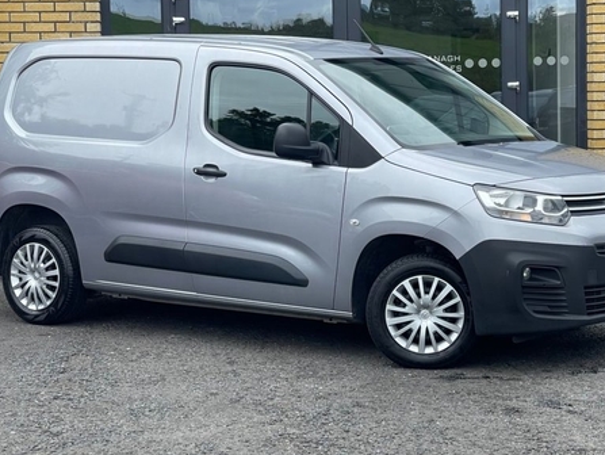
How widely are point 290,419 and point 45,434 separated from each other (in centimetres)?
111

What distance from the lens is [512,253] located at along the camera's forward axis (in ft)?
23.9

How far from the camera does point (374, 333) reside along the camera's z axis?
7.70 metres

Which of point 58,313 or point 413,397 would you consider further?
point 58,313

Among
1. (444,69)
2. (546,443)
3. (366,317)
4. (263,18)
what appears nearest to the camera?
(546,443)

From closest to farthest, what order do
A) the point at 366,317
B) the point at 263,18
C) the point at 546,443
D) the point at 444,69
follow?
the point at 546,443
the point at 366,317
the point at 444,69
the point at 263,18

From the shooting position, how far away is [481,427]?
635 cm

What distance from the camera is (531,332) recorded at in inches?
290

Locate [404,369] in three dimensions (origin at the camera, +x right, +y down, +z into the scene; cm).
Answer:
(55, 77, 767)

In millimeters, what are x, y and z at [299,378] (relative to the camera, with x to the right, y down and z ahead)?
(-14, 796, 7477)

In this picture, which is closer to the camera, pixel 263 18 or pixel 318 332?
pixel 318 332

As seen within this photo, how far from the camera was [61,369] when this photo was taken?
25.7 ft

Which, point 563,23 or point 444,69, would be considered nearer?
point 444,69

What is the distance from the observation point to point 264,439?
6.21m

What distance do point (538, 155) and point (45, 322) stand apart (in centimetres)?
337

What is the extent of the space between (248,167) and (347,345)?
4.05 ft

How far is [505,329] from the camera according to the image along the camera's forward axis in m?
7.35

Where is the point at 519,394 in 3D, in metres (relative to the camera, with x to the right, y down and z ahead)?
(1.07, 0.83, 6.99)

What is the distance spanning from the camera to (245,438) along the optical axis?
624 cm

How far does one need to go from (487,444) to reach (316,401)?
3.72 feet

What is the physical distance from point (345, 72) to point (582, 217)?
1754mm

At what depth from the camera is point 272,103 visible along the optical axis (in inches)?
326

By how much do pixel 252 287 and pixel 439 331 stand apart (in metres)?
1.20
